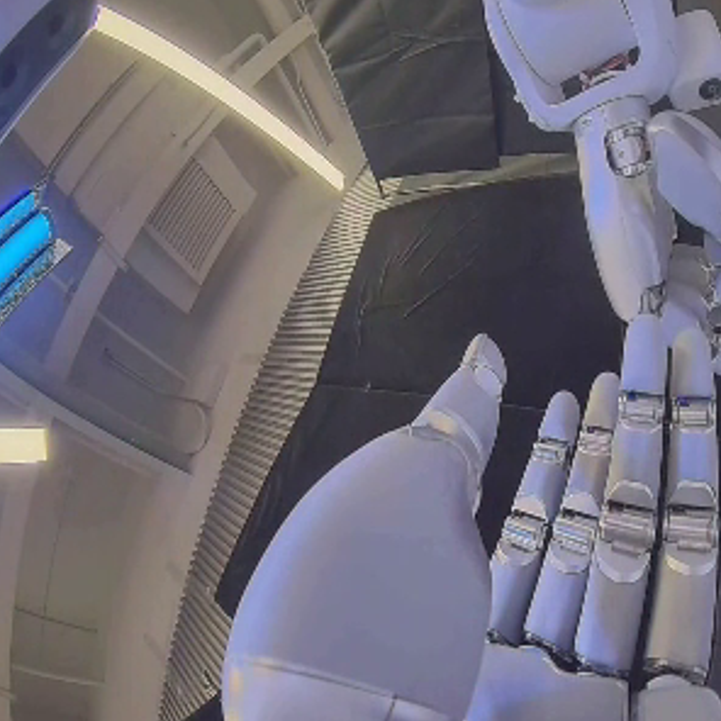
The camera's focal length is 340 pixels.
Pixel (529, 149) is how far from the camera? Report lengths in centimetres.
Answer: 112
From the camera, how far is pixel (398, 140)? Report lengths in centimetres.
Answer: 133
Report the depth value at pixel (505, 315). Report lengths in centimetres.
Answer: 87
